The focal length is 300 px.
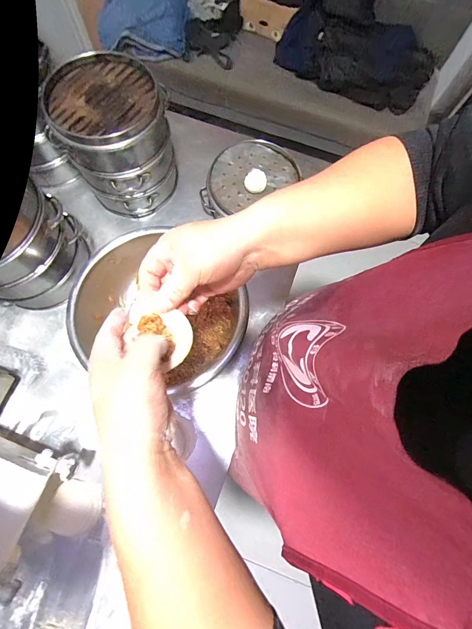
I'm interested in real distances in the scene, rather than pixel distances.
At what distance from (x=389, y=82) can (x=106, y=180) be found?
143.7 cm

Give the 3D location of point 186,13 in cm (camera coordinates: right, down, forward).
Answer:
(-24.7, -150.4, 150.9)

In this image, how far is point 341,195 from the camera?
0.28 metres

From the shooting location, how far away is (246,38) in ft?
5.01

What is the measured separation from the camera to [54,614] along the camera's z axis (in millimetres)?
465

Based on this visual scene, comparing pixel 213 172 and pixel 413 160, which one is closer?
pixel 413 160

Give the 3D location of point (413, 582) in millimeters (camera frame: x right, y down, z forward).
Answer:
(80, 121, 137)

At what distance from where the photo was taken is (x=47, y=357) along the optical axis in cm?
57.3

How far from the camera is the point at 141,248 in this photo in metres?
0.56

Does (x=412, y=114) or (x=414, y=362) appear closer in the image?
(x=414, y=362)

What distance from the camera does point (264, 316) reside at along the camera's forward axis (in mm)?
606

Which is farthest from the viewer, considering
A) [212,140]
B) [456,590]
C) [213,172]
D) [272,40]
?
[272,40]

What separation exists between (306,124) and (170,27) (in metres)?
0.75

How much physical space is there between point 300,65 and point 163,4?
73.4 centimetres

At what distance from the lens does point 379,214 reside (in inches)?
11.48

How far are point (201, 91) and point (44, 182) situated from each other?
3.782 ft

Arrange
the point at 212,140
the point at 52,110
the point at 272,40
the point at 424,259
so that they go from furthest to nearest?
1. the point at 272,40
2. the point at 212,140
3. the point at 52,110
4. the point at 424,259

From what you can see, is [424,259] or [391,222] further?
[391,222]

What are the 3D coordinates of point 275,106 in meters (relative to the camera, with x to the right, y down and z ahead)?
(0.184, -0.967, 1.404)

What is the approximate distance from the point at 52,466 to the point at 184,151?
0.68 meters

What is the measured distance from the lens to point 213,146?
2.405 ft

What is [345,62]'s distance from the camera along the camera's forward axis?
50.08 inches

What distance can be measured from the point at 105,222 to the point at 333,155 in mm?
1305
